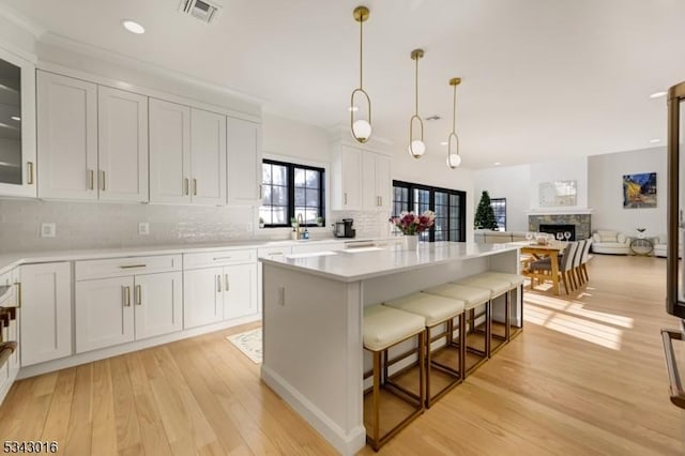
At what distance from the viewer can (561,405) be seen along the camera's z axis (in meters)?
1.97

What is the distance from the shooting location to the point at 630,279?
580 cm

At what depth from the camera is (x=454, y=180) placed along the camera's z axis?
8.03 metres

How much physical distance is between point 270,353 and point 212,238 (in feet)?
6.62

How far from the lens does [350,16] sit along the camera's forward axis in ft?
7.30

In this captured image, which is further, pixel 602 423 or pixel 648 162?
pixel 648 162

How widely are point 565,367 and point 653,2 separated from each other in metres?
2.82

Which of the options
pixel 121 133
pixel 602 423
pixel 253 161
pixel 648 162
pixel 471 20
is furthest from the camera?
pixel 648 162

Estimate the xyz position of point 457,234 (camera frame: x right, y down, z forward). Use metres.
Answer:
(3.28, 0.20, 8.41)

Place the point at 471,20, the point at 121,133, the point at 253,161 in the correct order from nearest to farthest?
the point at 471,20 < the point at 121,133 < the point at 253,161

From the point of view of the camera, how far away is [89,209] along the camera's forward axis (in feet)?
9.59

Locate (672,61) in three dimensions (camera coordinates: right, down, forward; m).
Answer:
(3.23, -1.63, 2.89)

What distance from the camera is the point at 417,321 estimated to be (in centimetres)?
185

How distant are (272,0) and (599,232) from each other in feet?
40.3

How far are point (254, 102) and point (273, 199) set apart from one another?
52.5 inches

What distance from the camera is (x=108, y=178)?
277 centimetres

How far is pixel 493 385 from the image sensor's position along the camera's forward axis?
2.21 m

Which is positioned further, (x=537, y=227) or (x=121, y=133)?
(x=537, y=227)

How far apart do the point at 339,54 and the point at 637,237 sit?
38.3 feet

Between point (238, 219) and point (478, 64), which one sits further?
point (238, 219)

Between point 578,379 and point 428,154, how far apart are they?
5432 mm

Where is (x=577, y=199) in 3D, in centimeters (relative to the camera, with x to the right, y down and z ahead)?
(820, -99, 1030)

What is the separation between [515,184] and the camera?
12781mm
